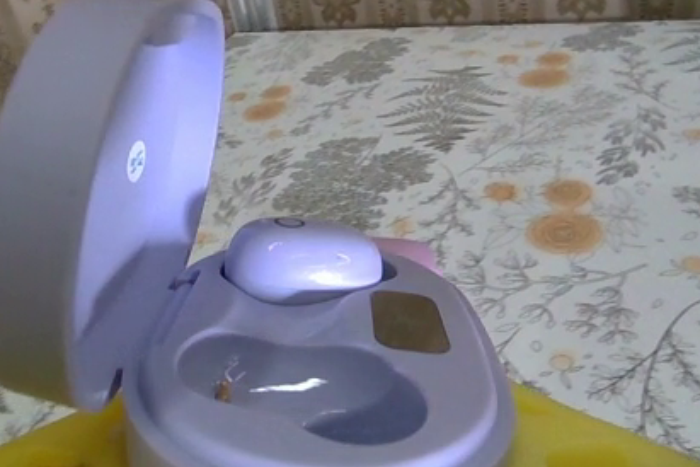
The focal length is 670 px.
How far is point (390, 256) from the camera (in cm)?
9.7
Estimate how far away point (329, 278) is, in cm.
8.5
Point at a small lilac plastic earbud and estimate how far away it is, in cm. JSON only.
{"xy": [290, 259], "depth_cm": 8.6}
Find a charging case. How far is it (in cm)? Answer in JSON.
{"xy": [319, 442], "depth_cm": 5.6}
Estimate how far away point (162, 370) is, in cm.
6.5
